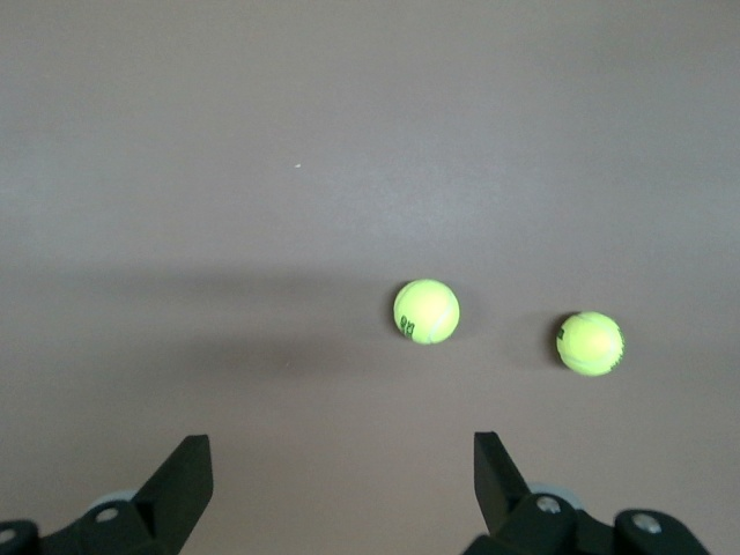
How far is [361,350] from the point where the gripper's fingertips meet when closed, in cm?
34.3

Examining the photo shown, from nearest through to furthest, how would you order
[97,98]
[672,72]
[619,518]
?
[619,518]
[97,98]
[672,72]

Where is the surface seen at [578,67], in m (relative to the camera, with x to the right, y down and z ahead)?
(0.227, -0.234, 0.489)

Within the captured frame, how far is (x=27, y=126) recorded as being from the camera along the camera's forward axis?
45.8 centimetres

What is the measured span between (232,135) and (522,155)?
315 mm

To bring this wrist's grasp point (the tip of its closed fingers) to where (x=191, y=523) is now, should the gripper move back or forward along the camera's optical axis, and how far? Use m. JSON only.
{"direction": "back", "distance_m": 0.031}

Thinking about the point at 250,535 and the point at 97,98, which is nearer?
the point at 97,98

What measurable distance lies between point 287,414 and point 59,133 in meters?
0.384

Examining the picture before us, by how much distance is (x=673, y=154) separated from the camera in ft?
1.656

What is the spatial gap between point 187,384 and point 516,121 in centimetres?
46.5

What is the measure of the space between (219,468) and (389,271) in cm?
29.7

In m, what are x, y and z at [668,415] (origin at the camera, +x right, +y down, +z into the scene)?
(0.358, 0.165, 0.536)

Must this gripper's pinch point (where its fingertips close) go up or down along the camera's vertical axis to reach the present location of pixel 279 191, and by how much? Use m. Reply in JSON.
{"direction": "up", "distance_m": 0.155}

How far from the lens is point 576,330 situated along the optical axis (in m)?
0.477

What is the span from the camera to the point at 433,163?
0.490 m

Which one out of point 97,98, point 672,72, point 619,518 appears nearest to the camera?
point 619,518

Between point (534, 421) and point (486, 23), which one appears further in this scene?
point (534, 421)

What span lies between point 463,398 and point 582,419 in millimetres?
148

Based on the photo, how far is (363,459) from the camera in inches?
20.38

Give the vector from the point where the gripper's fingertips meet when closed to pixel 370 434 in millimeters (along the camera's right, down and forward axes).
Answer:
(8, 119, 352)

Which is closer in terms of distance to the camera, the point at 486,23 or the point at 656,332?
the point at 486,23

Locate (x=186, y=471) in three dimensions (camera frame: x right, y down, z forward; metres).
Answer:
(-0.054, 0.056, 0.129)

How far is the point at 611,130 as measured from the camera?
0.498 meters

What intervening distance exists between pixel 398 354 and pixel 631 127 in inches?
14.45

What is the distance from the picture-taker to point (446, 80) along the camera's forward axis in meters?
0.482

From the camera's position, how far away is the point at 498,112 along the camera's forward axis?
1.604ft

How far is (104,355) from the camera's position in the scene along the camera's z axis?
19.13 inches
